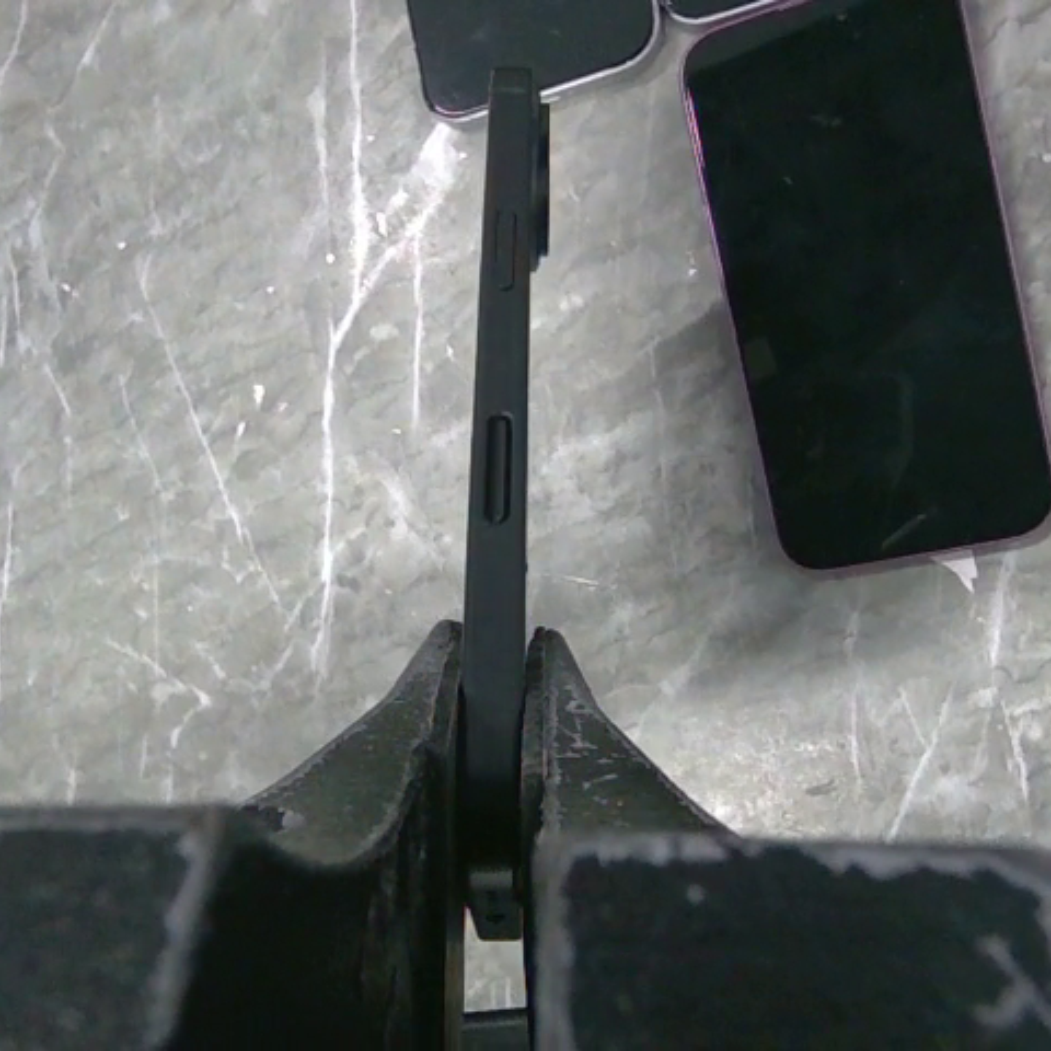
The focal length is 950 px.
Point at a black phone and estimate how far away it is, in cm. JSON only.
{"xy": [830, 86], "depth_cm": 24.0}
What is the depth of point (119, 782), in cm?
33.5
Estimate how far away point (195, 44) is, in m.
0.300
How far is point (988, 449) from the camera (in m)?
0.239
